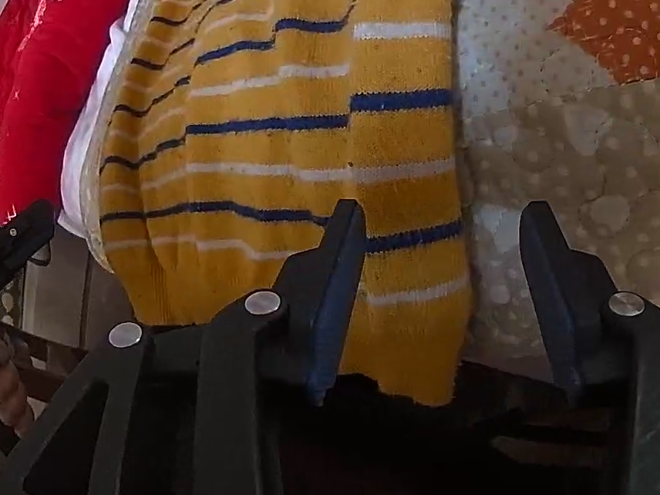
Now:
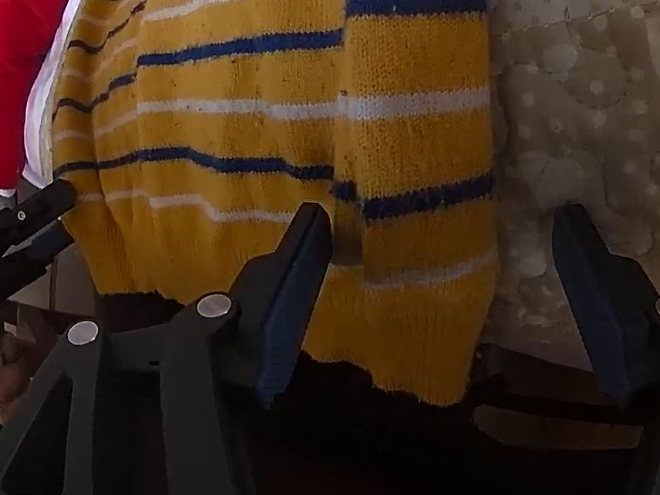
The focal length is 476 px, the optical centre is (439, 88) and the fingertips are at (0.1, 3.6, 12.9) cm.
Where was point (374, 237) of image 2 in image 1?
[372, 266]
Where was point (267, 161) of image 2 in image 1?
[297, 212]
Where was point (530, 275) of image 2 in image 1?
[498, 303]
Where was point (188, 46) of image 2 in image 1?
[230, 120]
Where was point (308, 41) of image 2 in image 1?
[326, 122]
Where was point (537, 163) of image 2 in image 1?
[494, 213]
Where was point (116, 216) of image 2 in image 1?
[161, 257]
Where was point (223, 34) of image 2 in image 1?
[260, 112]
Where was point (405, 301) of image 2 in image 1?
[398, 316]
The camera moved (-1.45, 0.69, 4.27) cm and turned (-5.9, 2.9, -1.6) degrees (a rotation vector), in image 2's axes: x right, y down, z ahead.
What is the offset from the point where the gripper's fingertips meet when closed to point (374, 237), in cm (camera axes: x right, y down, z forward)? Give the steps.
In image 1: (372, 266)
Lens distortion: too large to triangulate
Depth by eye ≈ 10.4 cm
Right of the camera ≈ -1.5 cm
Down from the camera ≈ 3.4 cm
Offset = (right, down, depth) - fingertips = (-1.5, 3.4, 10.4) - (0.1, 3.6, 12.9) = (-1.6, -0.2, -2.5) cm
Between the fingers? yes
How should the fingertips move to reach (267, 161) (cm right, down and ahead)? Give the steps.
In image 1: (297, 212)
Lens distortion: small
Corrected for the turn = (297, 212) rotated by (5.9, -2.9, 1.6) degrees = (271, 158)
Shift in x = 271 - 267 = 4 px, too small to triangulate
Depth by eye ≈ 14.3 cm
Right of the camera ≈ -5.5 cm
Down from the camera ≈ 2.3 cm
Offset = (right, down, depth) - fingertips = (-5.5, 2.3, 14.3) - (0.1, 3.6, 12.9) = (-5.6, -1.3, 1.4) cm
Between the fingers? no
